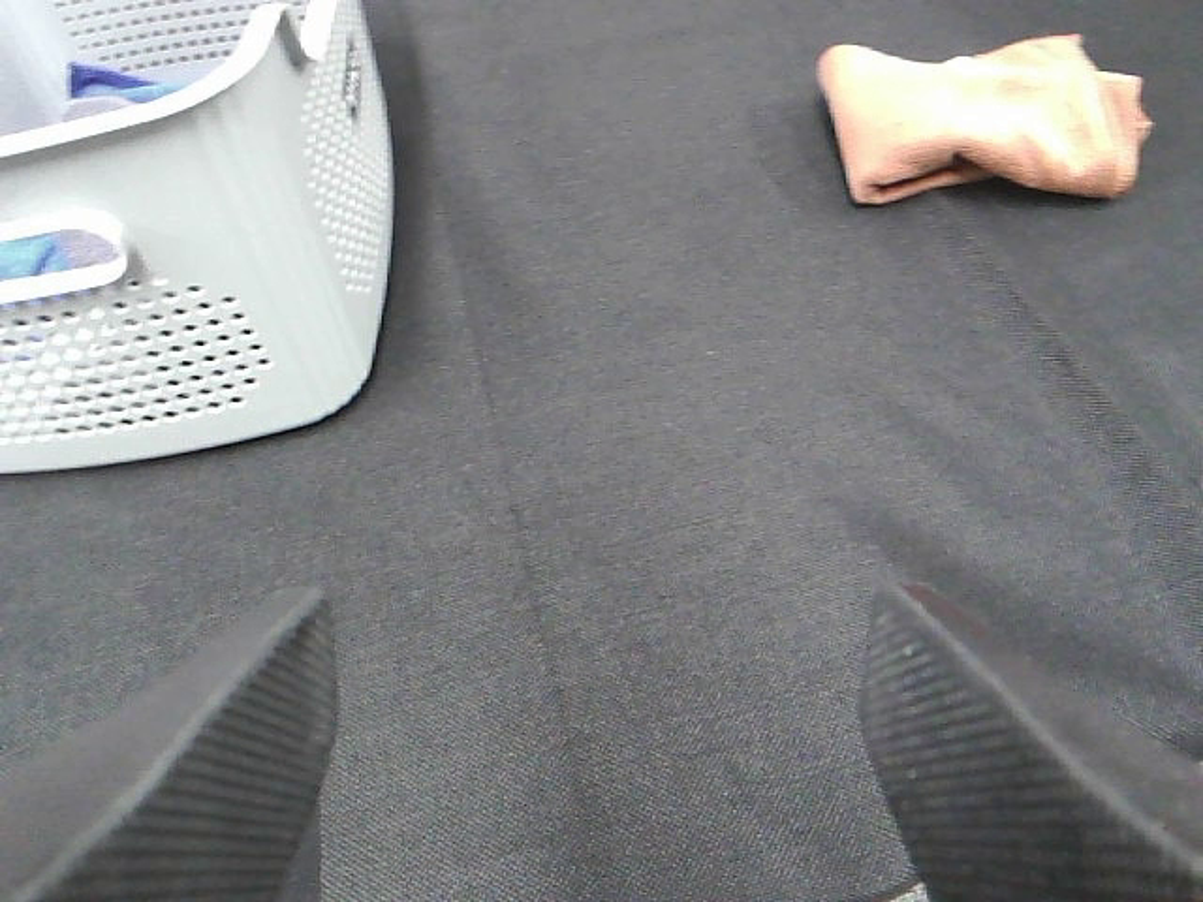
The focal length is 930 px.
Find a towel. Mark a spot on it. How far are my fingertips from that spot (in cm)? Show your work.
Where the fingertips would meet: at (597, 653), depth ≈ 12.1 cm
Towel: at (1029, 113), depth ≈ 53.4 cm
Forward = object depth - fingertip depth = 53.4 - 12.1 = 41.3 cm
Right of the fingertips ≈ 24.6 cm
Down from the fingertips ≈ -20.1 cm
Total distance = sqrt(forward^2 + right^2 + down^2) = sqrt(41.3^2 + 24.6^2 + (-20.1)^2) = 52.1 cm
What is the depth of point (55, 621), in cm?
41.5
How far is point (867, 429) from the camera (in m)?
0.45
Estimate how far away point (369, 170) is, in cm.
49.2
